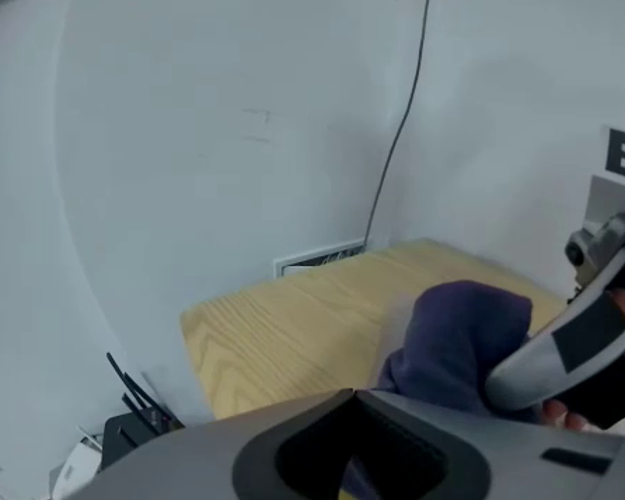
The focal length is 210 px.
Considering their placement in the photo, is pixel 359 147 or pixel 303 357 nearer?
pixel 303 357

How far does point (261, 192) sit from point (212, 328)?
26.9 cm

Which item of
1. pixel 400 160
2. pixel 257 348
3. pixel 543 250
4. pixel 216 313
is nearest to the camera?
pixel 257 348

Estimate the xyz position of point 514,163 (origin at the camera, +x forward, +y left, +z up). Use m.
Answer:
(0.349, -0.448, 0.227)

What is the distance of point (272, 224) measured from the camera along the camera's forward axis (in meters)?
0.438

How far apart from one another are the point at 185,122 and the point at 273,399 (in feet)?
1.251

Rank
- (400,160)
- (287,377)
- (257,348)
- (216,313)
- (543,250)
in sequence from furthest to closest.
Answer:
(400,160), (543,250), (216,313), (257,348), (287,377)

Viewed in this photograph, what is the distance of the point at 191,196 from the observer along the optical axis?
1.097ft

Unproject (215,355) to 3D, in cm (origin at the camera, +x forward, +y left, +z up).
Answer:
(17.7, 9.4, -9.4)

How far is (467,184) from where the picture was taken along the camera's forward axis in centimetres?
45.6

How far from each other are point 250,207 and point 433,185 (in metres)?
0.482

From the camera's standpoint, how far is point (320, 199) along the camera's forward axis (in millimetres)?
486

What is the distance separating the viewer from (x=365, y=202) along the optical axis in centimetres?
56.9

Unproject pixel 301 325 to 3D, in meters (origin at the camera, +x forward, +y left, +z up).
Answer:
(0.217, 0.013, -0.080)

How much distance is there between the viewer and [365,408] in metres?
0.078

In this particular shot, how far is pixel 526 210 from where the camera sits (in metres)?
0.346

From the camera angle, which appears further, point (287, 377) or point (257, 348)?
point (257, 348)

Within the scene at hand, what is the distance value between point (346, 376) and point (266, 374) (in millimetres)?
69

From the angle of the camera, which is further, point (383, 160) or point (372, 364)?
point (383, 160)

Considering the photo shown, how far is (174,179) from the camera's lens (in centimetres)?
31.1

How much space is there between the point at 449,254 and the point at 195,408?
0.765 meters

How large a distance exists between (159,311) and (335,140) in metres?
0.488

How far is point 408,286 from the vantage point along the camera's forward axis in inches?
11.83
